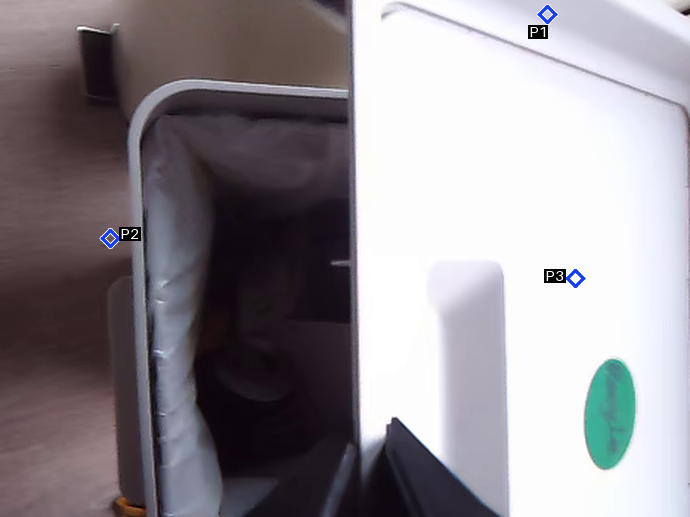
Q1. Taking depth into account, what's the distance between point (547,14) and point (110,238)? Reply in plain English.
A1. About 81.2 centimetres, straight-line.

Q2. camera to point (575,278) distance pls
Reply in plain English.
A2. It's about 20.4 centimetres away.

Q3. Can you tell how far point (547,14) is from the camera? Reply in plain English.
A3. Roughly 18.2 centimetres.

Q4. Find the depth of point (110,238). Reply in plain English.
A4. 90.6 centimetres from the camera.

